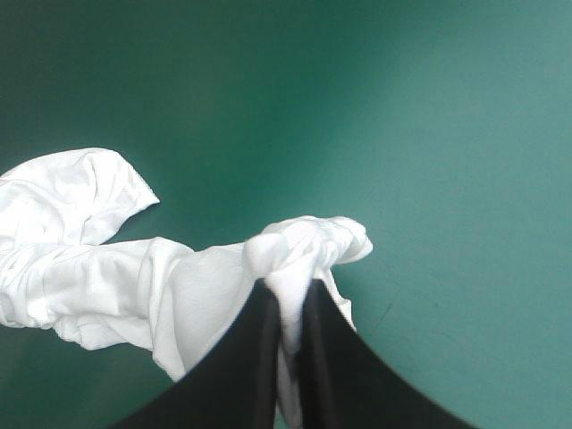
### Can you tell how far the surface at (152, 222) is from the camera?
The surface at (152, 222) sits about 424 mm away.

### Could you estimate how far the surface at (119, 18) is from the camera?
Somewhere near 525 mm.

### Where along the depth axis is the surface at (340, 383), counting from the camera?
Maybe 72 mm.

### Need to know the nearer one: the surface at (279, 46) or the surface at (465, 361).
It's the surface at (465, 361).

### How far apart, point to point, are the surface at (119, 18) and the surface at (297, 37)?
Straight line: 218 mm.

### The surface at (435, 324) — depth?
Looks like 353 mm.

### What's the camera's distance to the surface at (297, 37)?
Approximately 473 mm.

